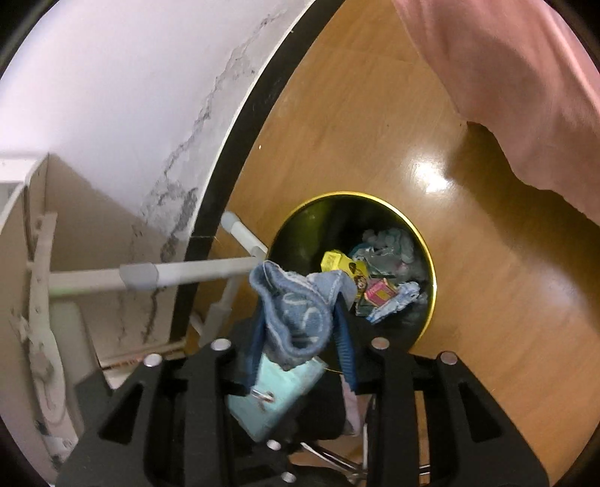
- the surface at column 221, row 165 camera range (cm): 74
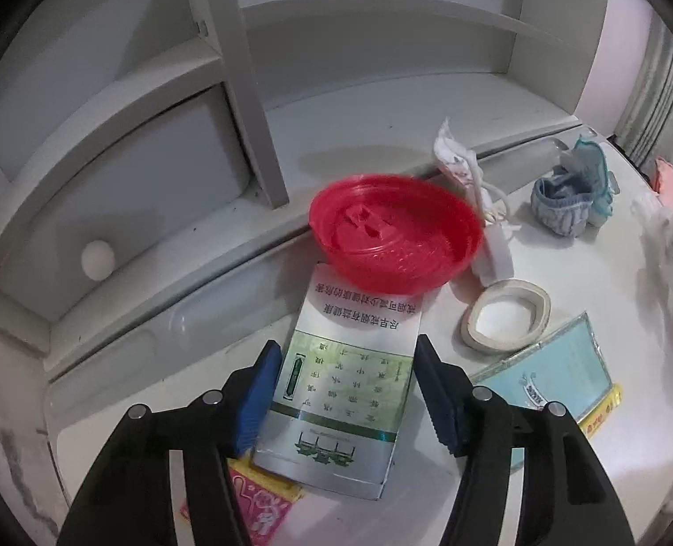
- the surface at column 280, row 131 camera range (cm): 21
